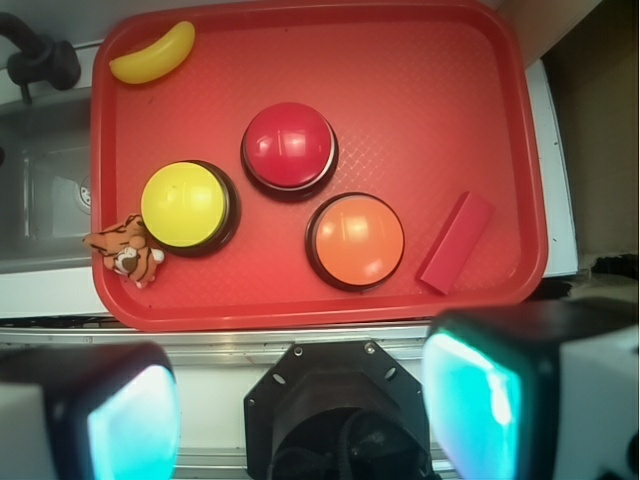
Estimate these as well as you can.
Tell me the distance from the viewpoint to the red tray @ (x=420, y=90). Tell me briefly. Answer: Looks like 336 millimetres.
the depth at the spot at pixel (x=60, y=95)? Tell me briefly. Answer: About 334 millimetres from the camera.
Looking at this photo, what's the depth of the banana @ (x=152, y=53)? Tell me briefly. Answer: 314 millimetres, roughly.
